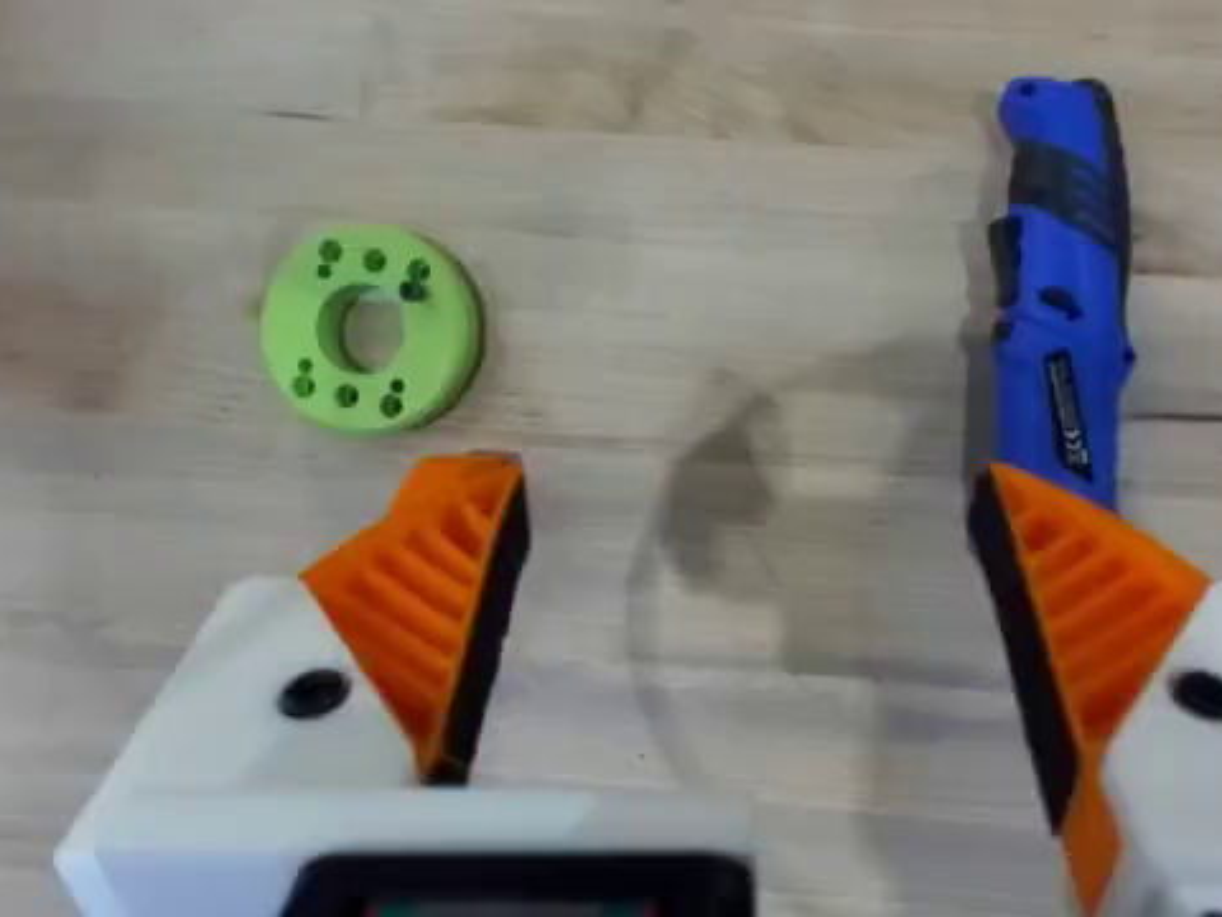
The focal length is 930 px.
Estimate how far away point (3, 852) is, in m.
0.422
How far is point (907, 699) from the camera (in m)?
0.398
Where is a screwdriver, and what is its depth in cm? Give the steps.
Position in the image: (1062, 284)
Edge pixels: (995, 294), (1125, 291)
Apparent span = sqrt((1125 - 995)**2 + (294 - 291)**2) = 130 px
Real span ~ 4.8 cm
Depth = focal length * real span / apparent span = 930 * 4.8 / 130 = 34.3 cm
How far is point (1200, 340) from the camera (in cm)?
38.9
